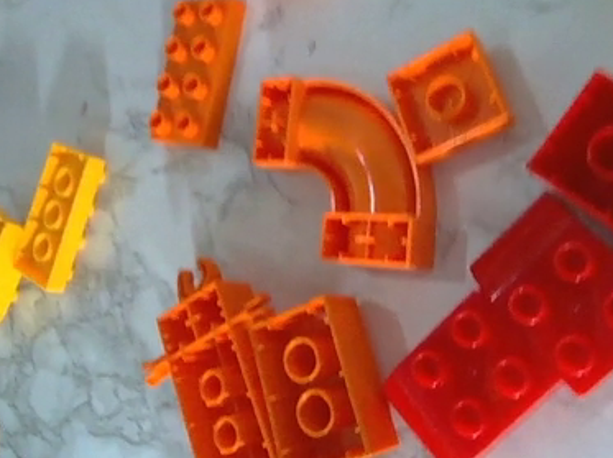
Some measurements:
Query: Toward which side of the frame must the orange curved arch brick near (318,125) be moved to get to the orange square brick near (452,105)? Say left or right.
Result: right
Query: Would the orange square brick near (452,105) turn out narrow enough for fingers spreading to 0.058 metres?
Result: yep
